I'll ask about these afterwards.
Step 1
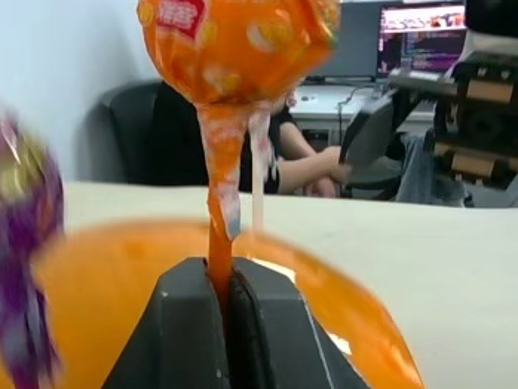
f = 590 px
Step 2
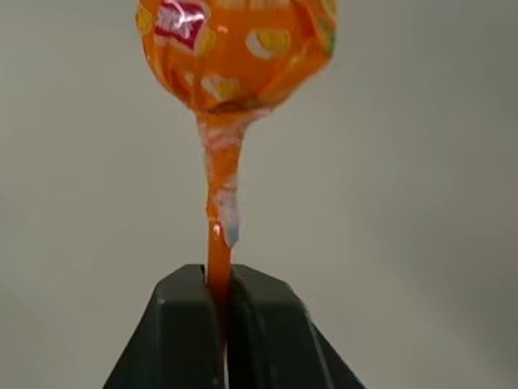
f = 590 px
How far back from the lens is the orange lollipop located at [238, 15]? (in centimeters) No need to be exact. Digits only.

10

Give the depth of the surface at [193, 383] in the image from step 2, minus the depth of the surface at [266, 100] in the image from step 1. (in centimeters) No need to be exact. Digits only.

-3

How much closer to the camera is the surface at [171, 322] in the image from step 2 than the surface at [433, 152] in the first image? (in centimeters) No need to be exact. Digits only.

25

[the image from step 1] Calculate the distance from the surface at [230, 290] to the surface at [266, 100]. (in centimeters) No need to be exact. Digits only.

3

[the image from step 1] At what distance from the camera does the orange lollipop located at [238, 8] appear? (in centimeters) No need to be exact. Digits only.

9

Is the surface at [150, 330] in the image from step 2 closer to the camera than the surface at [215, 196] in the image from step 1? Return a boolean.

true

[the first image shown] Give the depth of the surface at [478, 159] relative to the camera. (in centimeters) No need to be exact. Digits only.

31

